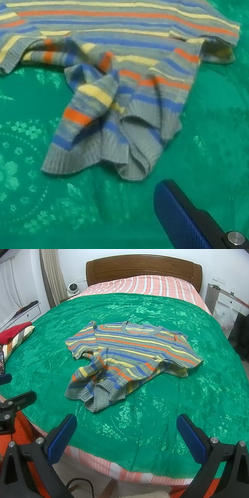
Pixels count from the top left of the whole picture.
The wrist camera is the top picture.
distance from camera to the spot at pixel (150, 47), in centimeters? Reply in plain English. Relative to the camera, the spot at pixel (150, 47) sits at a depth of 35.0 cm.
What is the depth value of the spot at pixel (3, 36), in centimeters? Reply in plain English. The z-distance from the camera to the spot at pixel (3, 36) is 28.5 cm.
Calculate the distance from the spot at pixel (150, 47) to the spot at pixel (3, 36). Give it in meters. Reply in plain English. The spot at pixel (150, 47) and the spot at pixel (3, 36) sit about 0.195 m from each other.
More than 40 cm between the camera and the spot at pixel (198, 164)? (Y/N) N
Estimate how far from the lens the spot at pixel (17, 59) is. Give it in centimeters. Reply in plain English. The spot at pixel (17, 59) has a depth from the camera of 28.2 cm.
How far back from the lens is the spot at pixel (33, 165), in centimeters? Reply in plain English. Relative to the camera, the spot at pixel (33, 165) sits at a depth of 23.7 cm.
